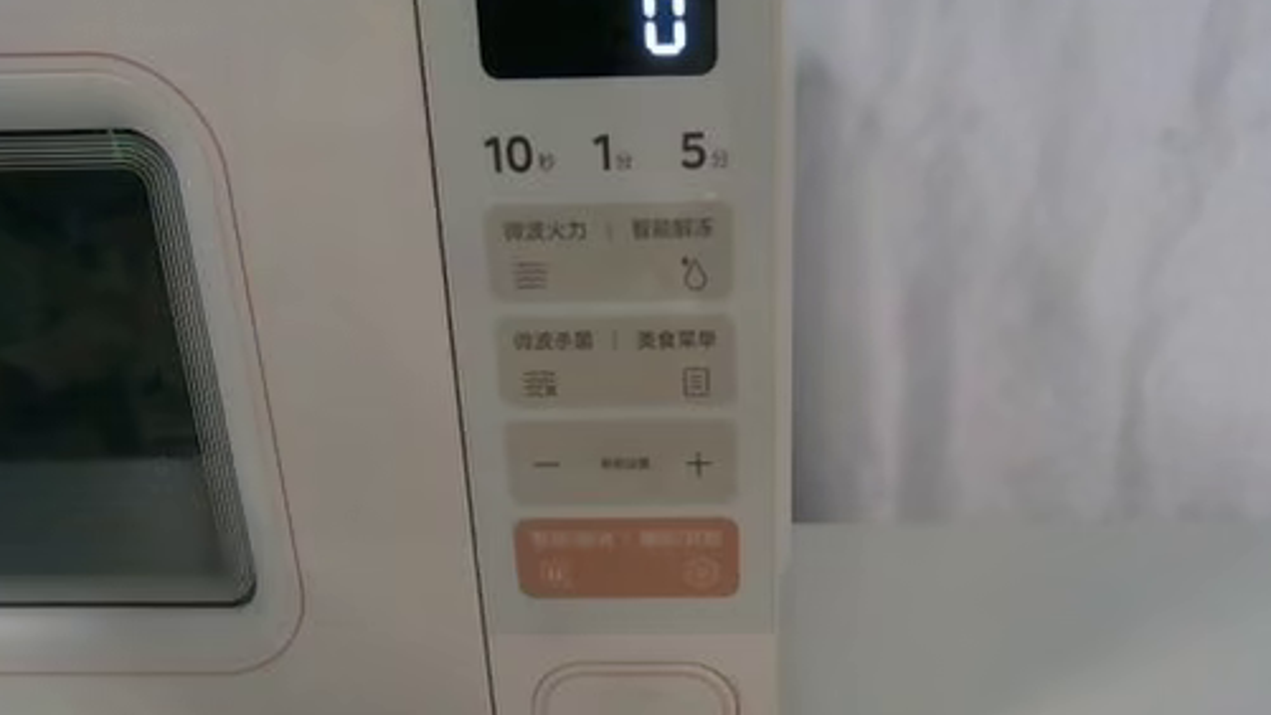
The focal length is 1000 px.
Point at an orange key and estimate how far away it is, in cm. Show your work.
Position in the image: (627, 561)
Opposite edges: (516, 557), (739, 557)
Size in pixels = 739 - 516 = 223 px
True size ≈ 5.9 cm
Depth = focal length · true size / size in pixels = 1000 · 5.9 / 223 = 26.5 cm
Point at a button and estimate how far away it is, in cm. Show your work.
Position in the image: (638, 711)
Opposite edges: (534, 708), (736, 708)
Size in pixels = 736 - 534 = 202 px
True size ≈ 5.7 cm
Depth = focal length · true size / size in pixels = 1000 · 5.7 / 202 = 28.2 cm
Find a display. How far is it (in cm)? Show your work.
Position in the image: (597, 13)
Opposite edges: (478, 20), (716, 15)
Size in pixels = √((716 - 478)² + (20 - 15)²) = 238 px
True size ≈ 5.2 cm
Depth = focal length · true size / size in pixels = 1000 · 5.2 / 238 = 21.8 cm
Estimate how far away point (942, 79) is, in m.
0.510
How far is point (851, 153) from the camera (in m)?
0.525
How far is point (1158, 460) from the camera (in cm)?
58.0
